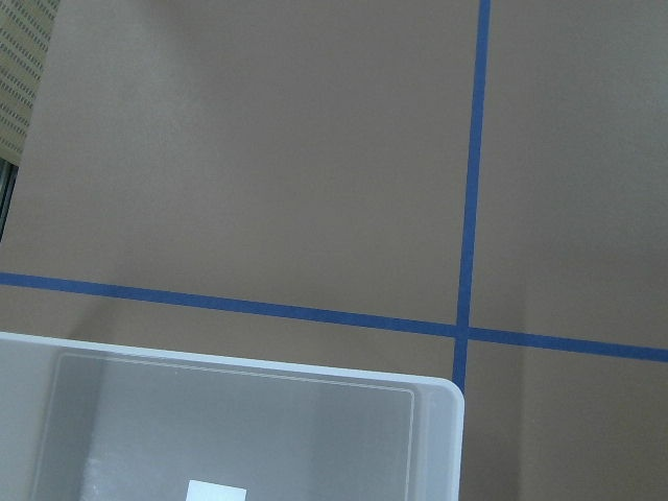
* **pixel (x=518, y=104) depth value:** 42.4 cm.
* **depth at pixel (x=122, y=278):** 40.4 cm.
* **estimated depth of pixel (x=175, y=458):** 37.5 cm.
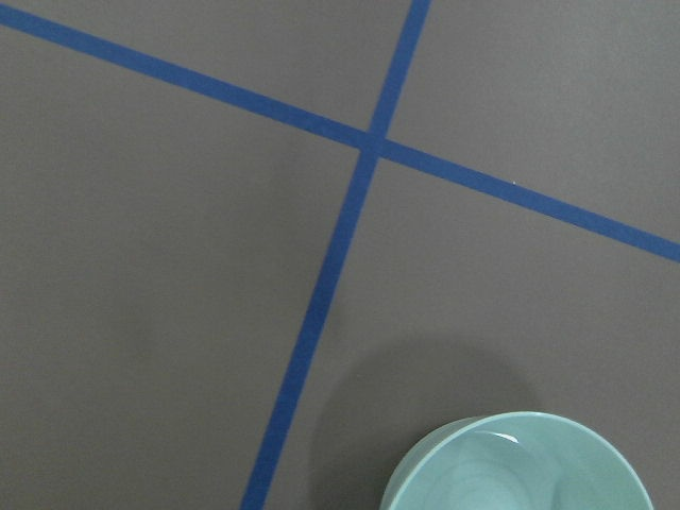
* **pixel (x=333, y=475) depth value:** 23.0 cm.
* **depth at pixel (x=99, y=270):** 22.5 cm.
* **estimated depth of pixel (x=30, y=116):** 23.0 cm.
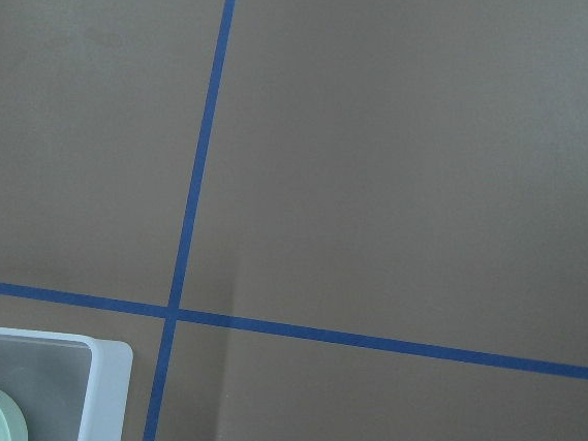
* **pixel (x=198, y=102) depth value:** 45.7 cm.
* **depth at pixel (x=394, y=84):** 46.3 cm.
* **estimated depth of pixel (x=568, y=234):** 43.4 cm.
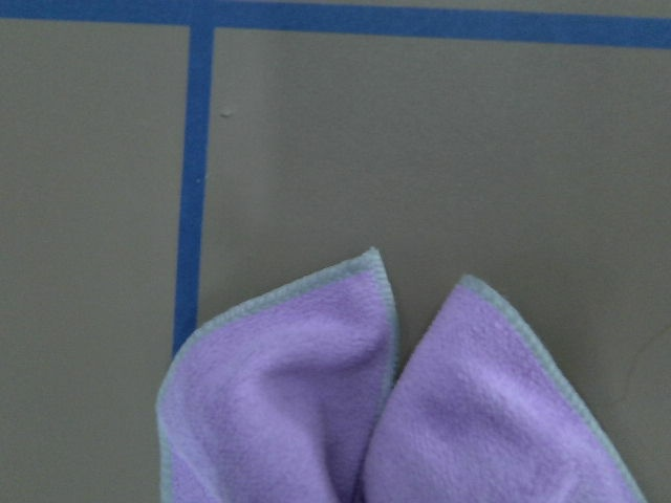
* **pixel (x=250, y=411) depth value:** 15.9 cm.
* **depth at pixel (x=545, y=112):** 17.2 cm.
* **estimated depth of pixel (x=256, y=224):** 19.3 cm.
